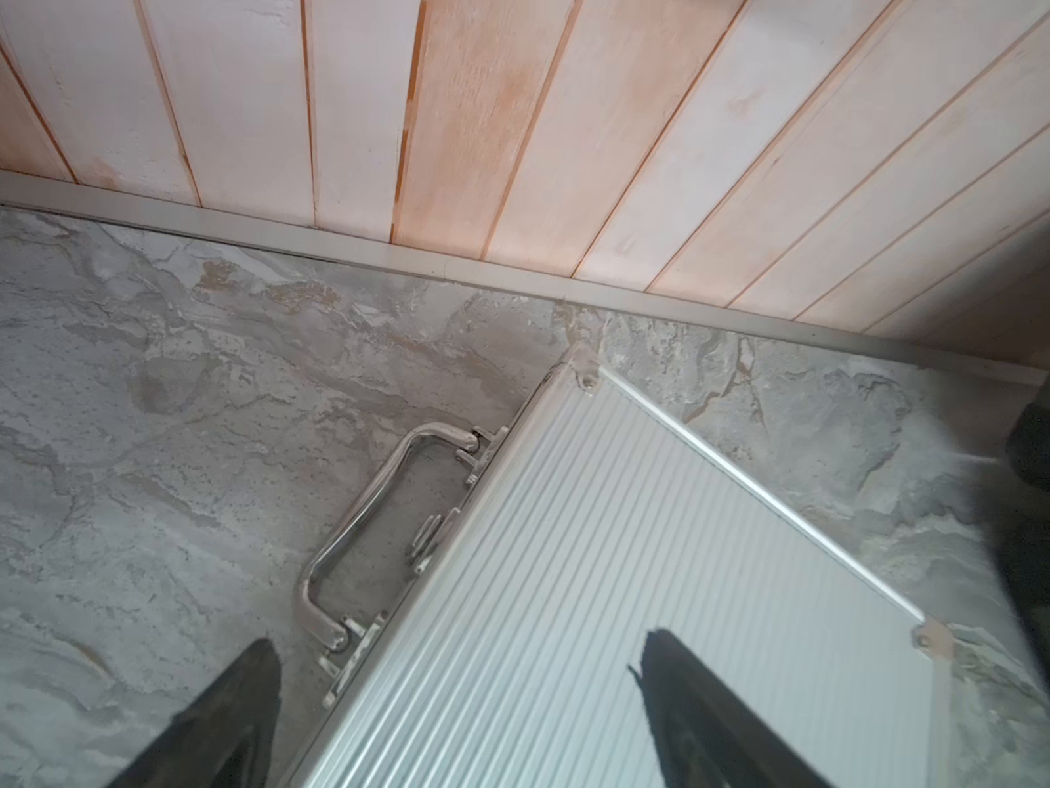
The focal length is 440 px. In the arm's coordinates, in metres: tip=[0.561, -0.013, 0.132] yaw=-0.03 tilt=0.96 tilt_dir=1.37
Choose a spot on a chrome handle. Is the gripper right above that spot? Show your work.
Chrome handle: pixel (318, 622)
Going straight down, the gripper lands at: (424, 649)
Offset right in the picture ~ -0.035 m
Offset up in the picture ~ 0.009 m
Picture right, in the arm's axes = (cos(yaw), sin(yaw)) = (cos(-0.03), sin(-0.03)) = (1.000, -0.030)
Picture up, in the arm's axes = (-sin(yaw), cos(yaw)) = (0.030, 1.000)
Move = offset right * picture right + offset up * picture up = -0.035 * (1.000, -0.030) + 0.009 * (0.030, 1.000) = (-0.035, 0.010) m
Target = tip + move = (0.561, -0.013) + (-0.035, 0.010) = (0.526, -0.003) m
Distance to move = sqrt((-0.035)**2 + 0.010**2) = 0.036 m
Lined up (within 0.02 m)? 0.036 >= 0.02, so no
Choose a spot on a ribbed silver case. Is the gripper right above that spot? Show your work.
Ribbed silver case: pixel (615, 534)
Going straight down, the gripper lands at: (424, 649)
Offset right in the picture ~ 0.073 m
Offset up in the picture ~ 0.037 m
Picture right, in the arm's axes = (cos(yaw), sin(yaw)) = (cos(-0.03), sin(-0.03)) = (1.000, -0.030)
Picture up, in the arm's axes = (-sin(yaw), cos(yaw)) = (0.030, 1.000)
Move = offset right * picture right + offset up * picture up = 0.073 * (1.000, -0.030) + 0.037 * (0.030, 1.000) = (0.074, 0.035) m
Target = tip + move = (0.561, -0.013) + (0.074, 0.035) = (0.635, 0.022) m
Distance to move = sqrt(0.074**2 + 0.035**2) = 0.082 m
Lined up (within 0.02 m)? 0.082 >= 0.02, so no
